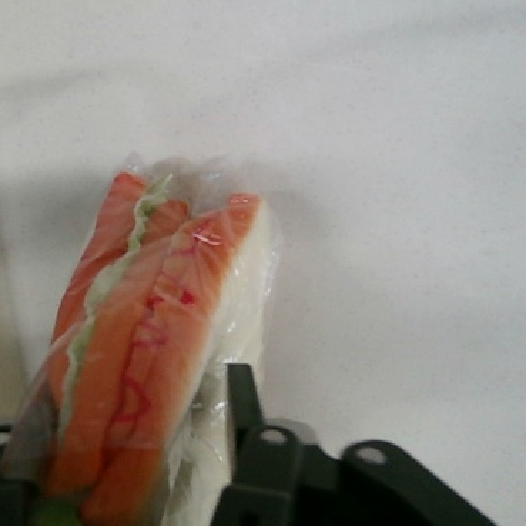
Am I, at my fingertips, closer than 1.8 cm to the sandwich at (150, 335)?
No
